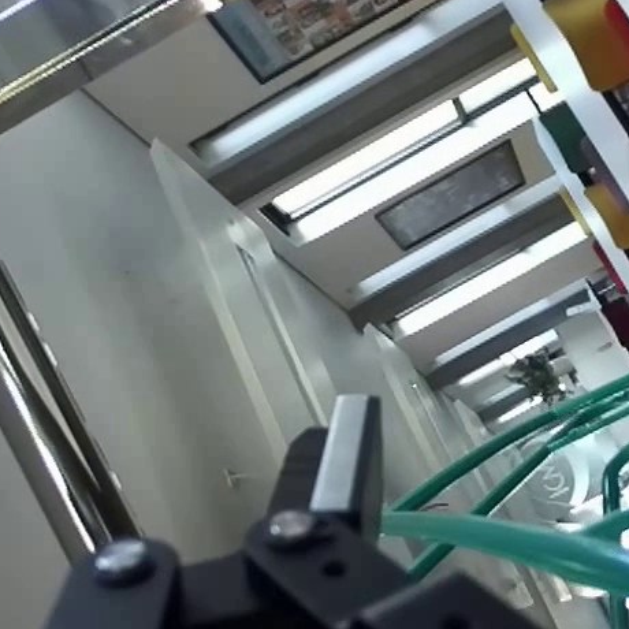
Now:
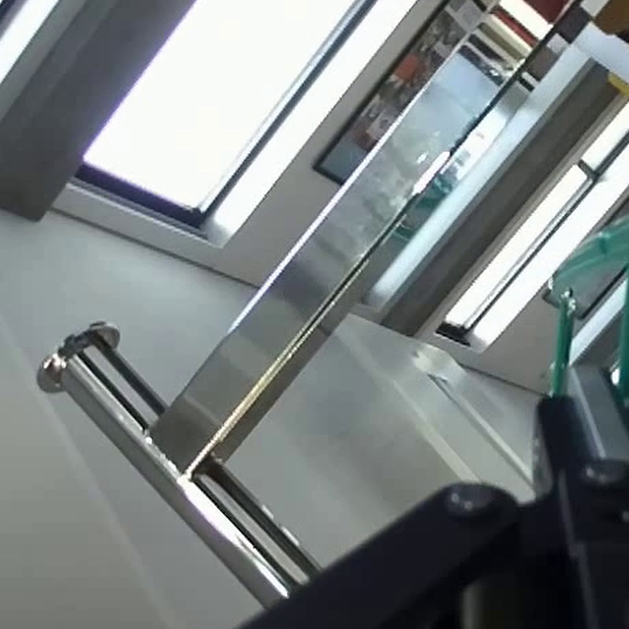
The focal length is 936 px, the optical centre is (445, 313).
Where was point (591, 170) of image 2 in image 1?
[464, 111]
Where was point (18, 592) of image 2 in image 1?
out of view
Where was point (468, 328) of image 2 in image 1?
[293, 219]
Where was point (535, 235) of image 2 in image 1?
[389, 153]
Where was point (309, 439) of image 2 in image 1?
[94, 271]
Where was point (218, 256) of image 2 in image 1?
hidden
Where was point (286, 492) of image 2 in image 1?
[50, 310]
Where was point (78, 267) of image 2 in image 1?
out of view
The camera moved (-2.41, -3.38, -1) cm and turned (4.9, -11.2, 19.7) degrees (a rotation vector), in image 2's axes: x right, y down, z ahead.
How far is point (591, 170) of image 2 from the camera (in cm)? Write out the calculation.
Same point in image 1: (464, 111)
Lens distortion: small
Corrected for the turn = (464, 111) rotated by (-4.9, 11.2, -19.7) degrees = (588, 164)
Shift in y = 164 - 170 = -6 px, too small to triangulate
Estimated depth ~ 681.9 cm
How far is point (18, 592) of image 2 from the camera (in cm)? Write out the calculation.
Same point in image 1: out of view, so can't triangulate
Estimated depth ~ 147.7 cm
